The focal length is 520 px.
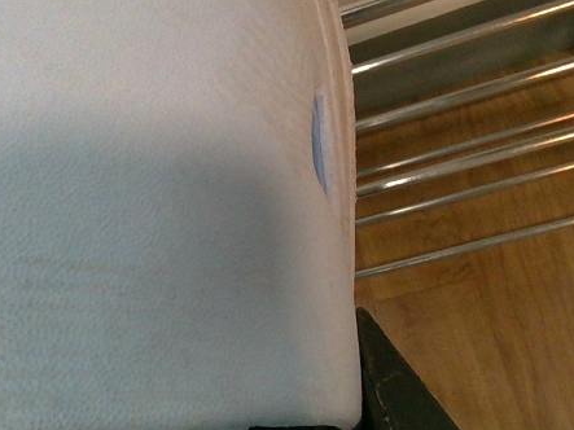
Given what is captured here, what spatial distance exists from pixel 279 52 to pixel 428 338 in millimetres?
493

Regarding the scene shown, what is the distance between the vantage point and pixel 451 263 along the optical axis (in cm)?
54.5

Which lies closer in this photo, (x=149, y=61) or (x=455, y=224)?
(x=149, y=61)

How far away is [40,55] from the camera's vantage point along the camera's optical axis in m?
0.063

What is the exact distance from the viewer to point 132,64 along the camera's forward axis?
6.5cm

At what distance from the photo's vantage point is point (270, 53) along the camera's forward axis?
7.4 centimetres

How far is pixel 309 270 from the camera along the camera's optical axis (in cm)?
7.2

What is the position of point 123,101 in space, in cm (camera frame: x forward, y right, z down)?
(6.4, -2.0, -1.4)

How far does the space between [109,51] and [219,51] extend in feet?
0.047

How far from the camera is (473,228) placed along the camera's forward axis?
1.812 ft

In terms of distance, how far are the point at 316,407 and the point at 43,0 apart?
6.2cm

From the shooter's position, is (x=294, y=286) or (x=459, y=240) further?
(x=459, y=240)

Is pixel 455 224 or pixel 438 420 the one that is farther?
pixel 455 224

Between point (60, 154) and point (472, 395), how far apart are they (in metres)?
0.508

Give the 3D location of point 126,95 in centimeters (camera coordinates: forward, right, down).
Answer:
(6.4, -2.0, -1.5)

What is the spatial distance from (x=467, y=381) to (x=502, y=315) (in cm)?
7.5

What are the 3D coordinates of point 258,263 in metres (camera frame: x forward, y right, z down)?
(0.067, -0.004, 0.006)

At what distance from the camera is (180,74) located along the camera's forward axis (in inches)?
2.64

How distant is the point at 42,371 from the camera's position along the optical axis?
0.057 metres

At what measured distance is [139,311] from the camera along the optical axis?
6.1 cm
